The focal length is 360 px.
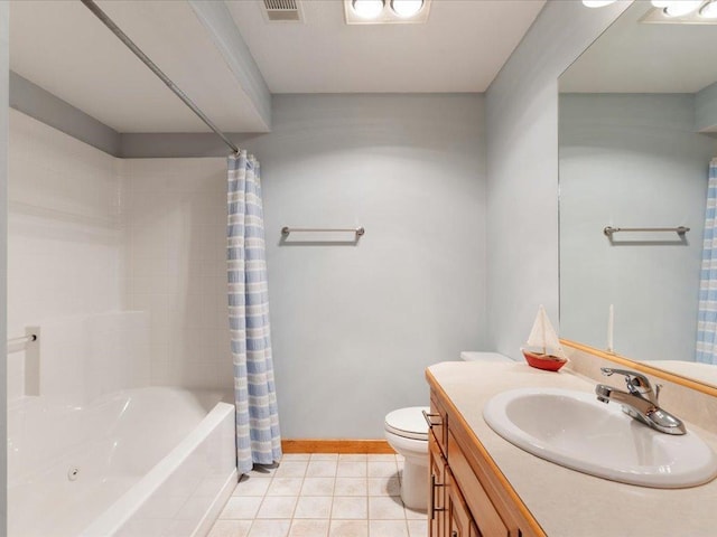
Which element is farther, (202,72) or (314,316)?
(314,316)

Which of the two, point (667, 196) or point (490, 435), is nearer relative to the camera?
point (490, 435)

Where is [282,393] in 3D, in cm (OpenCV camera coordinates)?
(-52, 85, 244)

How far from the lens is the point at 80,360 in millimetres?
2078

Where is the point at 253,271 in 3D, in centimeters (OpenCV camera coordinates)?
(-62, 2, 213)

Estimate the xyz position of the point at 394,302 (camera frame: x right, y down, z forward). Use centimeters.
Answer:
(25, 23, 244)

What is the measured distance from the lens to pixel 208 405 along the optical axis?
7.55 ft

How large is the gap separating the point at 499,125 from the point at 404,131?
0.60m

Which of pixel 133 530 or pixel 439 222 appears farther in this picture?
pixel 439 222

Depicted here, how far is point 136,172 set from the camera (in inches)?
98.4

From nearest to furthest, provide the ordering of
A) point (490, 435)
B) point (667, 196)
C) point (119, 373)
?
point (490, 435)
point (667, 196)
point (119, 373)

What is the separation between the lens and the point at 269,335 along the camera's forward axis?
89.7 inches

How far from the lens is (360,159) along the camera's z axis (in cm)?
243

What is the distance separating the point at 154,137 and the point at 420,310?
222 centimetres

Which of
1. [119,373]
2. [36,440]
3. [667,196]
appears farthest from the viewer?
[119,373]

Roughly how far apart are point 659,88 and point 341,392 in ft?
7.21

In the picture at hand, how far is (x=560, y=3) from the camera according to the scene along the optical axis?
153 cm

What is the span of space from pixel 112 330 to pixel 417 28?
2563mm

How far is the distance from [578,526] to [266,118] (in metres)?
2.41

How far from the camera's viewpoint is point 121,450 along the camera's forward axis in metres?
2.07

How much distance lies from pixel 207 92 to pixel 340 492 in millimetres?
2286

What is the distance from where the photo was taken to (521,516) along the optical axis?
0.60 m

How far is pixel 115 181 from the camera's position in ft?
8.10
